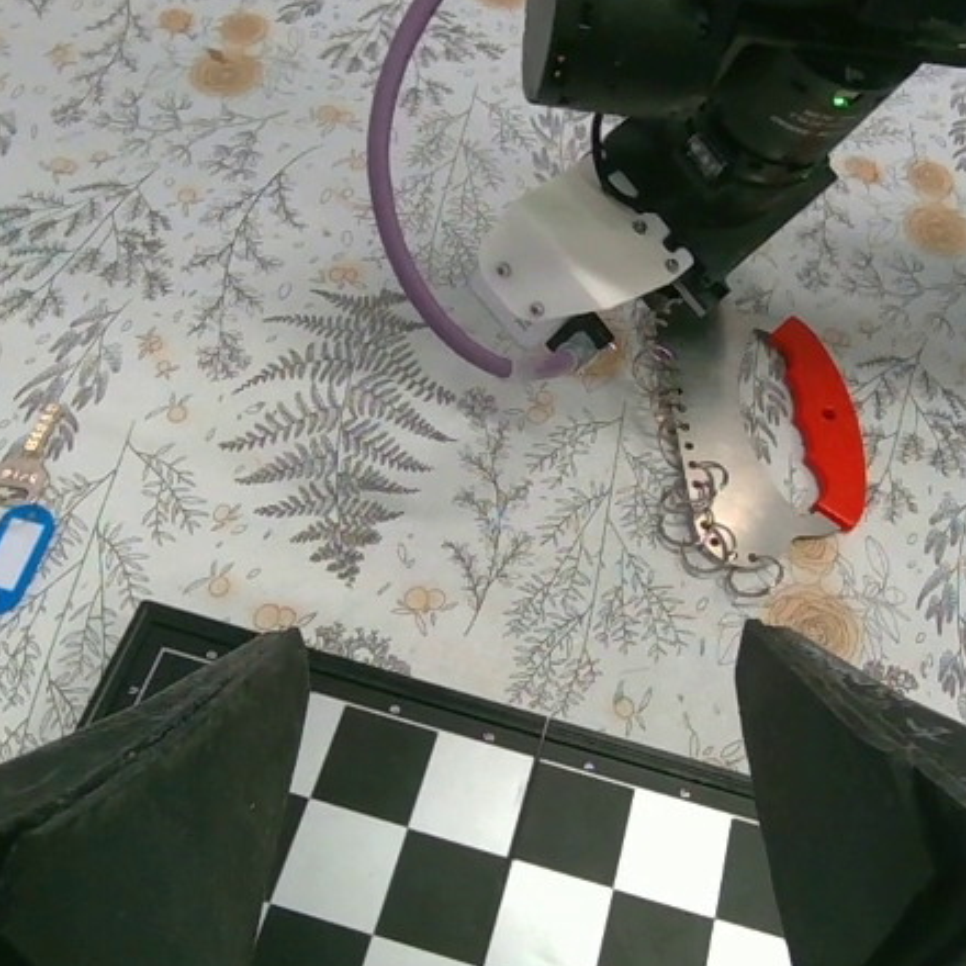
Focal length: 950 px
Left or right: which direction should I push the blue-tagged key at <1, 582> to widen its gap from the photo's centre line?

left

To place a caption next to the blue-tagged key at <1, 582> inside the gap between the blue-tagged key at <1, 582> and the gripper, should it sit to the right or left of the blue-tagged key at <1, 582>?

right

